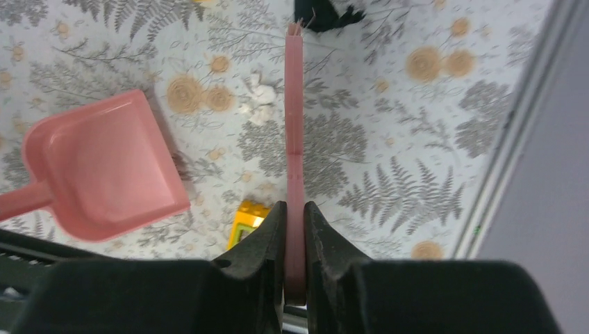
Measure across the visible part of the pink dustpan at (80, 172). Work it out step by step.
True size ≈ 14.8 cm
Edge pixels: (59, 114), (105, 240)
Size in pixels = √((105 − 59)² + (240 − 114)²) = 134 px
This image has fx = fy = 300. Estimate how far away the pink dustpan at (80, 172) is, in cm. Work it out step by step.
Distance = focal length × true size ÷ size in pixels = 300 × 14.8 ÷ 134 = 33.1 cm
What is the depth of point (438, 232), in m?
0.39
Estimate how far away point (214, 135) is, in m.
0.36
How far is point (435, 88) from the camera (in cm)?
34.7
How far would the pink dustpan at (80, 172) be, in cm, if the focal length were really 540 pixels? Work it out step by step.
Distance = focal length × true size ÷ size in pixels = 540 × 14.8 ÷ 134 = 59.6 cm
